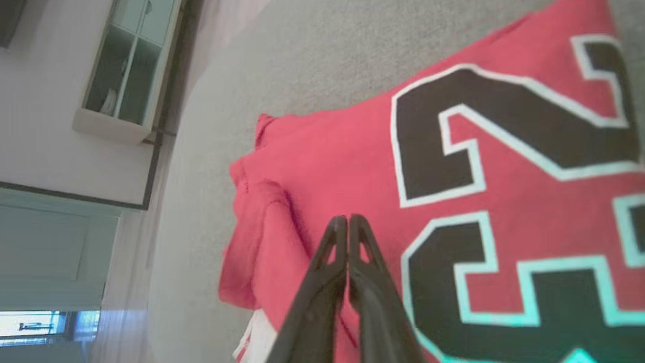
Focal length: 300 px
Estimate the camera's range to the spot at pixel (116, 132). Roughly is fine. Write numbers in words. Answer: One hundred ninety centimetres
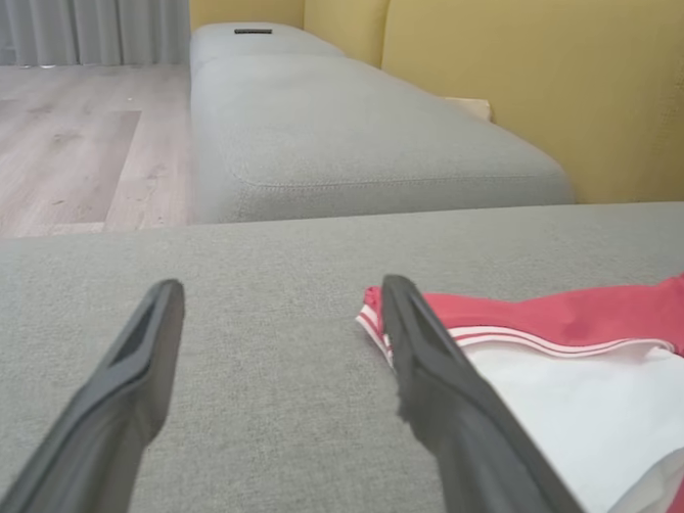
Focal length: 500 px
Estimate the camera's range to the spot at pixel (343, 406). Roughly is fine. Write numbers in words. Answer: Twenty-seven centimetres
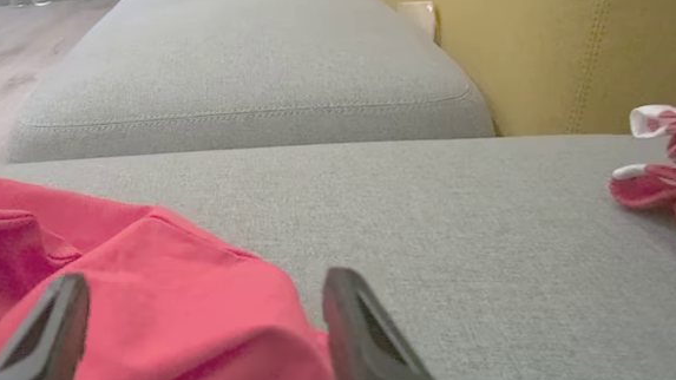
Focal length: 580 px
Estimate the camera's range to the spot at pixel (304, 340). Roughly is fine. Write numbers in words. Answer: Seventeen centimetres
